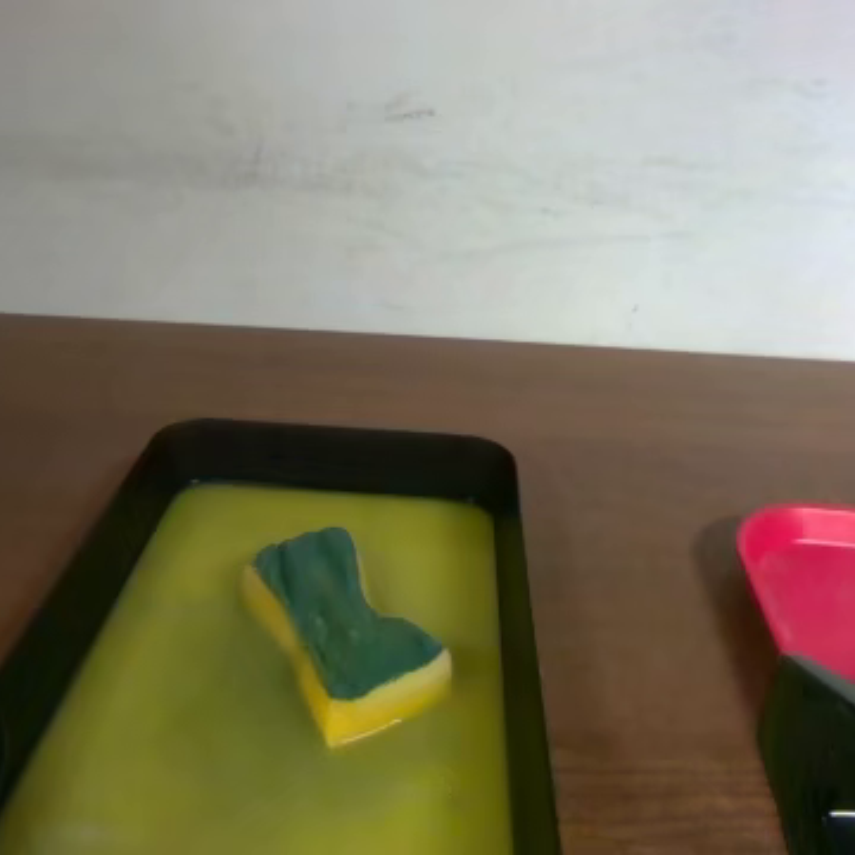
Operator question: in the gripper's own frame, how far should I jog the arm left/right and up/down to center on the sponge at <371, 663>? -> 6 millimetres left, 132 millimetres down
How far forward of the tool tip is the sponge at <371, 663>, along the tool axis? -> 147 millimetres
